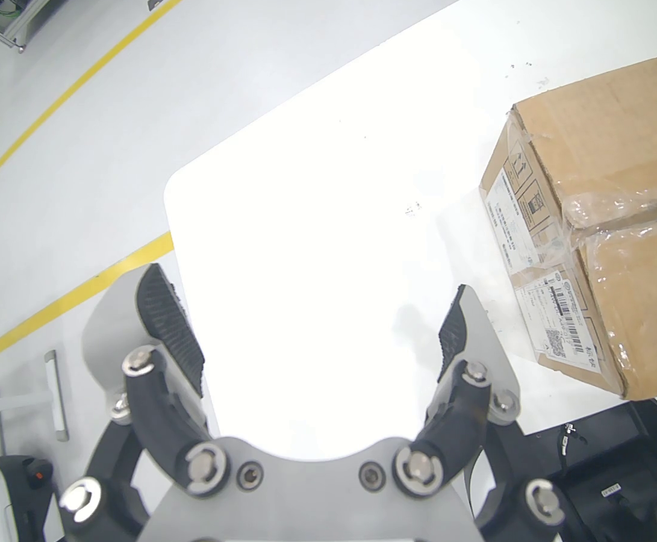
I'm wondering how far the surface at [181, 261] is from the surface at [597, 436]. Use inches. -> That's roughly 37 inches.
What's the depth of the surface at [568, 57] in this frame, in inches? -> Approximately 15 inches.
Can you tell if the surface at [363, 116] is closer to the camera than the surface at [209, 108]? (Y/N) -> Y
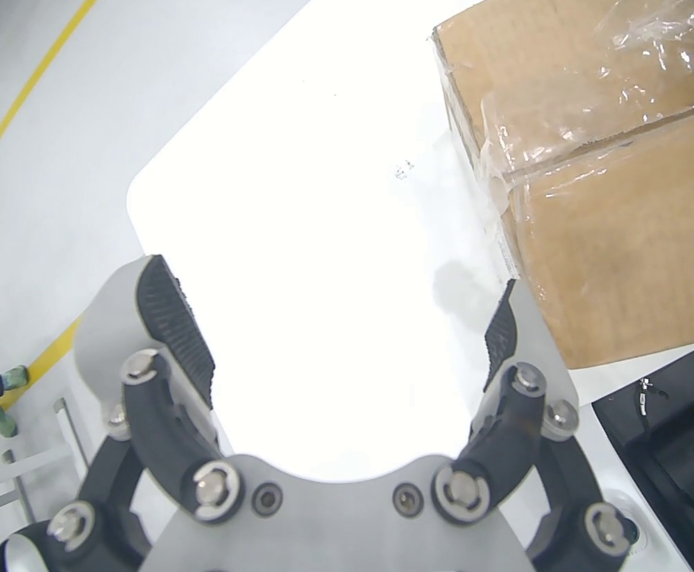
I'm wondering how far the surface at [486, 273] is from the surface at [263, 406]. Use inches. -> That's roughly 13 inches.
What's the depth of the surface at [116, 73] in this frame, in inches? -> Approximately 55 inches.
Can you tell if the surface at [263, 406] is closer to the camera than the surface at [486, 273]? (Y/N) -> N
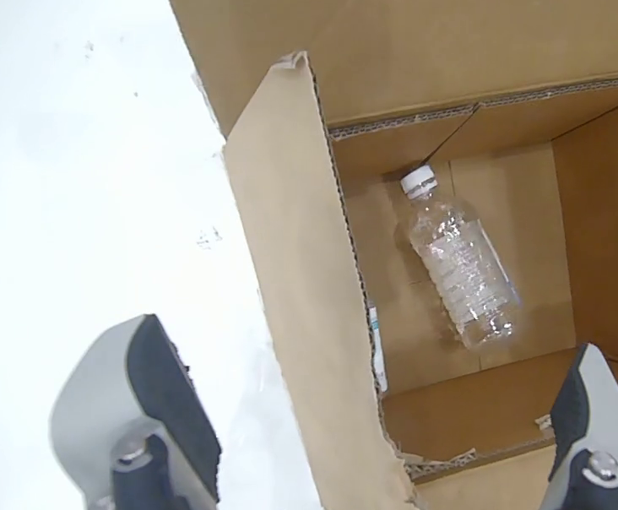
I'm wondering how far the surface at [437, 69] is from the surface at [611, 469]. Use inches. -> That's roughly 8 inches.
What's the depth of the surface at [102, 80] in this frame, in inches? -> Approximately 16 inches.
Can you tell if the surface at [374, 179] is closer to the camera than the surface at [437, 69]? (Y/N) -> N
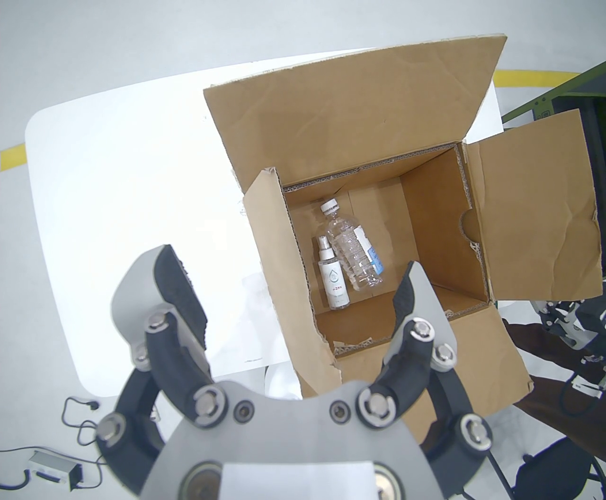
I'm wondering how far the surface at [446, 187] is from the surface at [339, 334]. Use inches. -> That's roughly 11 inches.
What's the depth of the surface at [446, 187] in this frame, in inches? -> Approximately 13 inches.
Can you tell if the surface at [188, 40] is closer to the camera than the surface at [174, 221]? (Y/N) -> N
